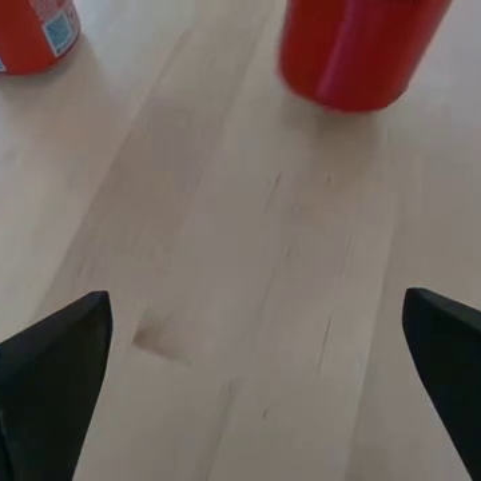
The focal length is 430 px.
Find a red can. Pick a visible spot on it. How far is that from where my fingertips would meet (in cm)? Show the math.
Where the fingertips would meet: pixel (255, 314), depth ≈ 10.9 cm
Red can: pixel (354, 40), depth ≈ 17.1 cm
Ahead = object depth - fingertip depth = 17.1 - 10.9 = 6.2 cm
Right of the fingertips ≈ 4.6 cm
Down from the fingertips ≈ -9.8 cm
Distance = √(ahead² + right² + down²) = √(6.2² + 4.6² + (-9.8)²) = 12.5 cm
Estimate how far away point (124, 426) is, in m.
0.167
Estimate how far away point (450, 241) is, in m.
0.191
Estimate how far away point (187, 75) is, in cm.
24.3
